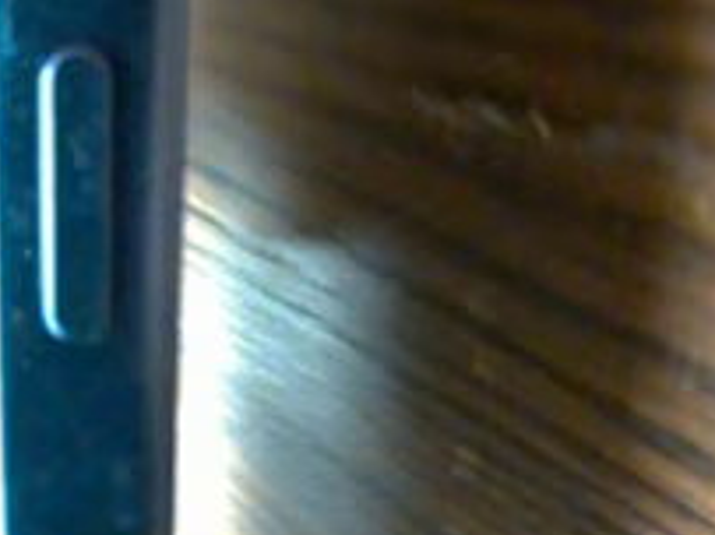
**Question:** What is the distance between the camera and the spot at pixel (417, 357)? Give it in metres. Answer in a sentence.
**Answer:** Along the camera's viewing axis, the spot at pixel (417, 357) is 0.112 metres out.

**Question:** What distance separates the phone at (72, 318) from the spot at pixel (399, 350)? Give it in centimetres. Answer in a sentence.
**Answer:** The distance of the phone at (72, 318) from the spot at pixel (399, 350) is about 6.4 centimetres.

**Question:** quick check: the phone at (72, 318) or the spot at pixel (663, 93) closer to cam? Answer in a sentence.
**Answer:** Of the phone at (72, 318) and the spot at pixel (663, 93), the one in front from the camera's view is the phone at (72, 318).

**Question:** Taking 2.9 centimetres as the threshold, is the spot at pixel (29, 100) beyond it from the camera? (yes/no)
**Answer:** Yes

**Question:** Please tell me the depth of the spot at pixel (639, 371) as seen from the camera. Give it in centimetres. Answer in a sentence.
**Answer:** In this image, the depth of the spot at pixel (639, 371) is roughly 9.1 centimetres.

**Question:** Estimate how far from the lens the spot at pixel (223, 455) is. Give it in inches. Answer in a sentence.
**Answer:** The distance from the camera to the spot at pixel (223, 455) is 5.8 inches.

